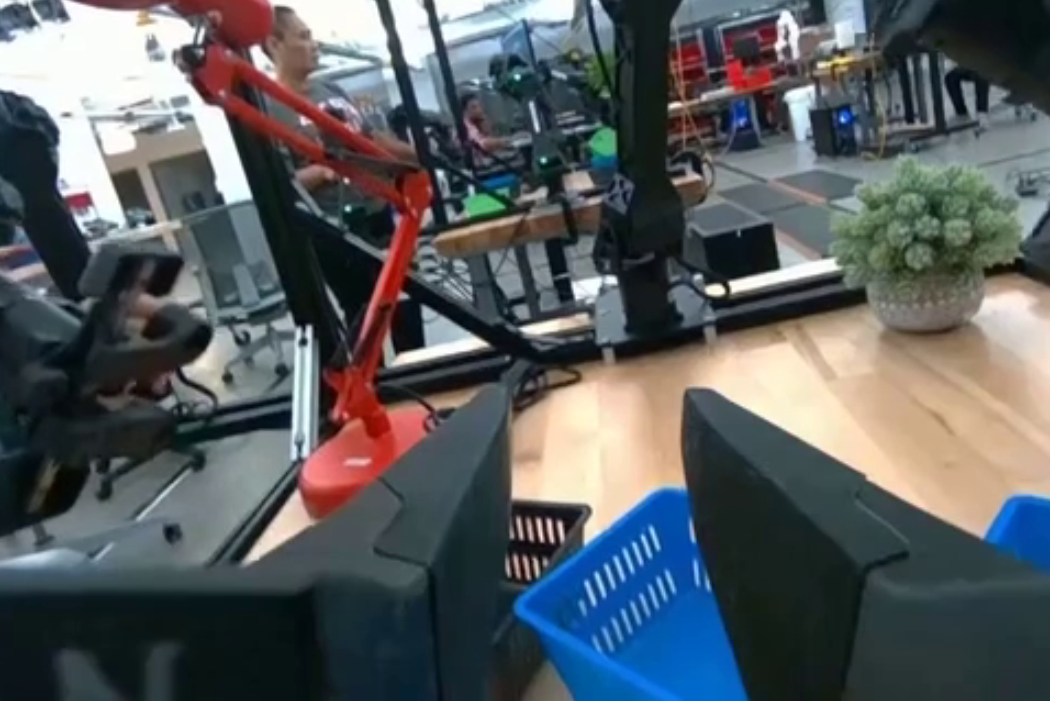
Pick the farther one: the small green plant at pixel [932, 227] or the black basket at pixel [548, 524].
The small green plant, by depth.
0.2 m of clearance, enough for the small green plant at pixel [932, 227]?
yes
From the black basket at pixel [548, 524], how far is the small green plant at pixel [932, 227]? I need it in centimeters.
My estimate is 40.4 cm.
